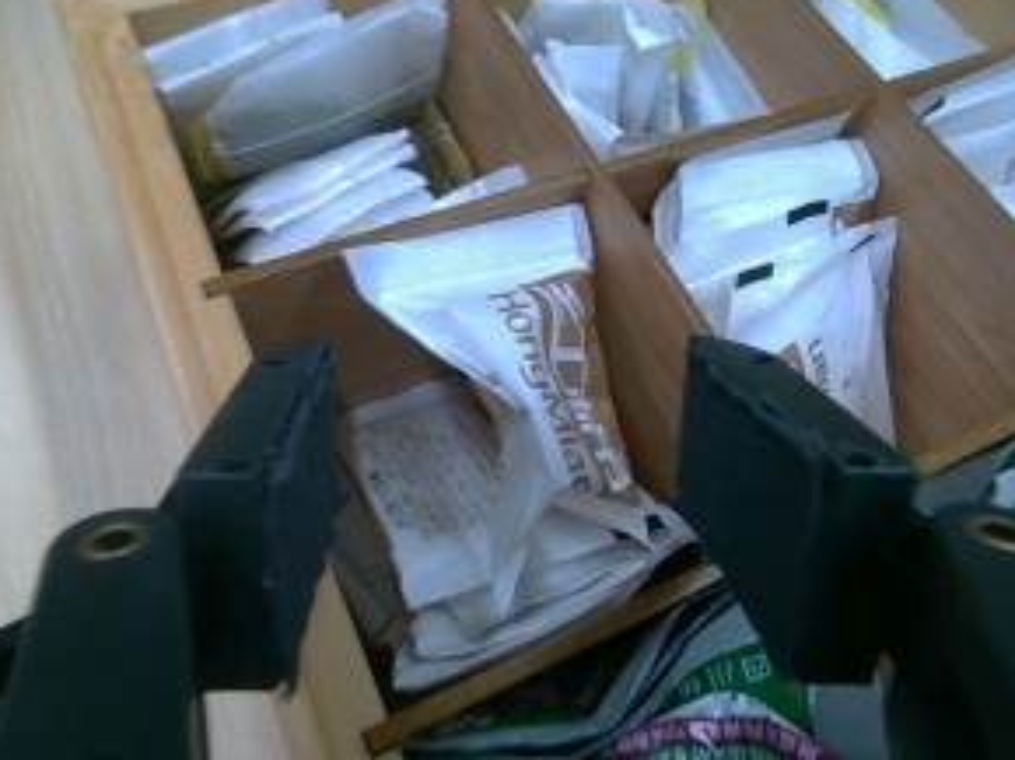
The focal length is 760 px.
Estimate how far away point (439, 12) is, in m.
0.161
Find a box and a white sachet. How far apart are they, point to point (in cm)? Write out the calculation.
Box: pixel (1013, 358), depth ~ 14.6 cm
White sachet: pixel (278, 120), depth ~ 16.4 cm
Difference in the image plane ~ 15.5 cm
Depth difference = 16.4 - 14.6 = 1.8 cm
Distance = sqrt(difference in the image plane**2 + depth difference**2) = sqrt(15.5**2 + 1.8**2) = 15.6 cm
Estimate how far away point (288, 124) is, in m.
0.166
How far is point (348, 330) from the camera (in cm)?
14.7
